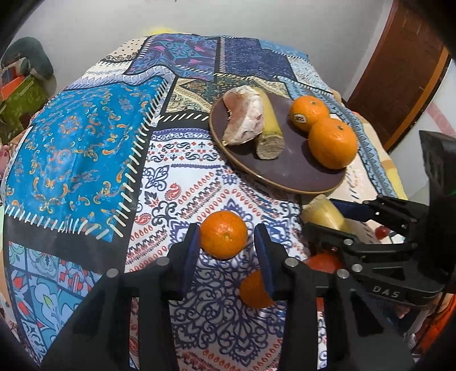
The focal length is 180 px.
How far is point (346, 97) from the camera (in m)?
1.667
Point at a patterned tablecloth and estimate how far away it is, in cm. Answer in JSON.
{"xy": [85, 137], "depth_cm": 14.7}
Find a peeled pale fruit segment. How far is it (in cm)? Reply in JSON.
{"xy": [244, 117], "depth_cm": 15.9}
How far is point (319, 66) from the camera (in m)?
1.285
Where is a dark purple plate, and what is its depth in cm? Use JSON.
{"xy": [285, 168], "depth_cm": 19.0}
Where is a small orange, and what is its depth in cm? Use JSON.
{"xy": [224, 234], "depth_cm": 10.8}
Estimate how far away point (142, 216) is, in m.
0.142
